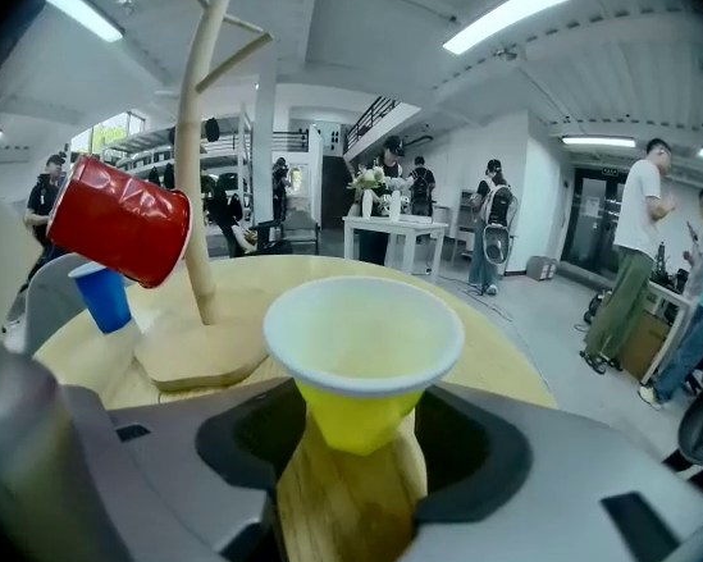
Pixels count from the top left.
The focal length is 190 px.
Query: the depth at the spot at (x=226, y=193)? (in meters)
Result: 1.621 meters
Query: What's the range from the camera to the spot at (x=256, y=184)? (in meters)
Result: 2.213 meters
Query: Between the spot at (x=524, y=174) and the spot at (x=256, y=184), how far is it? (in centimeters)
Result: 390.8 centimeters
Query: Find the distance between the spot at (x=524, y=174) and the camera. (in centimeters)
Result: 216.1 centimeters
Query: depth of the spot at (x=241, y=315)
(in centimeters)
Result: 18.3 centimeters
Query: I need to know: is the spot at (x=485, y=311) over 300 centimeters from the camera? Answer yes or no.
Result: no
